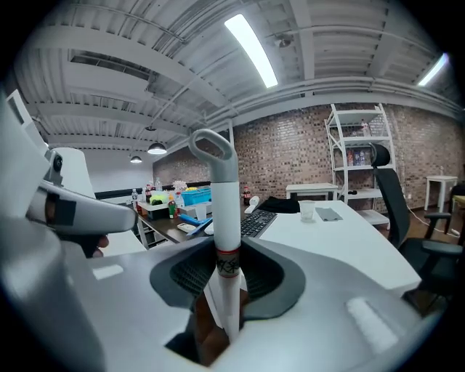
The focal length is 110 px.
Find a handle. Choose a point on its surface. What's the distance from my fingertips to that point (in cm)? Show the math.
Where the fingertips would meet: pixel (224, 235), depth ≈ 10.7 cm
Handle: pixel (223, 168), depth ≈ 8.1 cm
Ahead = object depth − fingertip depth = 8.1 − 10.7 = -2.6 cm
Right of the fingertips ≈ 0.1 cm
Down from the fingertips ≈ -6.4 cm
Straight-line distance = √(ahead² + right² + down²) = √((-2.6)² + 0.1² + (-6.4)²) = 6.9 cm
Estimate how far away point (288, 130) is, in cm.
203.5
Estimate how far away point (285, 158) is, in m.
2.12
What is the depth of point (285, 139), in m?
2.09
